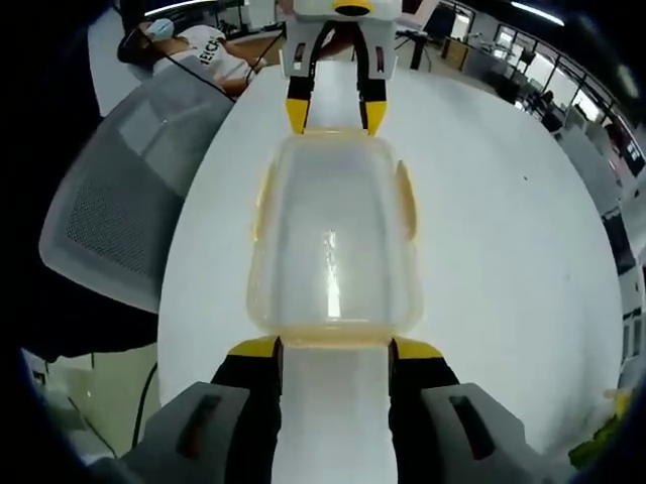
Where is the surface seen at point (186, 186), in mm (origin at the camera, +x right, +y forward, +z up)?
(-230, 273, 95)

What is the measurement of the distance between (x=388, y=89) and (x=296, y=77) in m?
0.357

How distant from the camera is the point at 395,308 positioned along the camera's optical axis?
6.90 inches

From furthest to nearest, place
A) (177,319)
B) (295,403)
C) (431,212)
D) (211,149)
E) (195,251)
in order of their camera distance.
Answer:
1. (211,149)
2. (431,212)
3. (195,251)
4. (177,319)
5. (295,403)

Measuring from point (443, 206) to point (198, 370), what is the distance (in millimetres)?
331

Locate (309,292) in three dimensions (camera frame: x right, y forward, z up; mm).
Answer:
(-19, 185, -42)

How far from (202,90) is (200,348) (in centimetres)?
44.7

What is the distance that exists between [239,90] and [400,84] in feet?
1.432

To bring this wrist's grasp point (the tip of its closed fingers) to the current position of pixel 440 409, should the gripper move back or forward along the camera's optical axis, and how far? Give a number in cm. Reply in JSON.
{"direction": "back", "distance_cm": 8.5}

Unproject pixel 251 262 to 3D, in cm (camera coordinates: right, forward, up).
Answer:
(-8.0, 20.4, -1.7)

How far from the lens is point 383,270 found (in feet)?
0.615

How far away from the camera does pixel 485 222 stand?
0.748 feet

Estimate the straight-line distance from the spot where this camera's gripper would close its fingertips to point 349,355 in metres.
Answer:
0.057

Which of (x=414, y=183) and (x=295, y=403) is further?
(x=414, y=183)

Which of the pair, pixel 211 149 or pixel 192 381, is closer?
pixel 192 381

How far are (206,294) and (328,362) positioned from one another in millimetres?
138

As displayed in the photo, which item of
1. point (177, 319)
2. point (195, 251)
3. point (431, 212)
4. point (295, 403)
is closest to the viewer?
point (295, 403)

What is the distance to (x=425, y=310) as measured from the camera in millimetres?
184

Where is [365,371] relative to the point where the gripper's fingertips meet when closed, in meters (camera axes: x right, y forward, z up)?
(0.019, 0.034, -0.054)

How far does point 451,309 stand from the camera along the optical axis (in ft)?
0.602

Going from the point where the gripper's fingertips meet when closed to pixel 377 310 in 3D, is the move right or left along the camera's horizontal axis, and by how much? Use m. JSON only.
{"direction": "right", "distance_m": 0.027}

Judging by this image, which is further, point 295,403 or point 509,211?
point 509,211

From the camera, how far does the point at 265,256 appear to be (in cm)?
19.9

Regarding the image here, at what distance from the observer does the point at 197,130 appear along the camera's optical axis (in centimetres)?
29.0

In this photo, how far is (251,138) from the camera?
29.1 cm

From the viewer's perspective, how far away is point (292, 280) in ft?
0.620

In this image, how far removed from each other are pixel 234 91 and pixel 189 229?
49.3 cm
